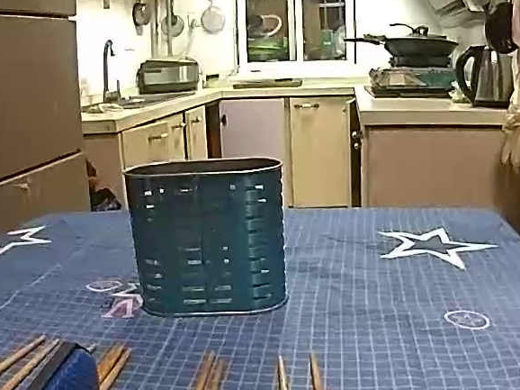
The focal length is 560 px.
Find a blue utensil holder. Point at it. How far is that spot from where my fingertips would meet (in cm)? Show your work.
Where the fingertips would meet: at (321, 334), depth ≈ 12.9 cm
Blue utensil holder: at (207, 221), depth ≈ 49.9 cm
Forward = object depth − fingertip depth = 49.9 − 12.9 = 37.0 cm
Right of the fingertips ≈ -10.1 cm
Down from the fingertips ≈ -0.1 cm
Total distance = √(forward² + right² + down²) = √(37.0² + (-10.1)² + (-0.1)²) = 38.4 cm
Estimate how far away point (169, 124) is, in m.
2.229
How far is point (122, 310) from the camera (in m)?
0.525
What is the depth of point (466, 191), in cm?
172.3
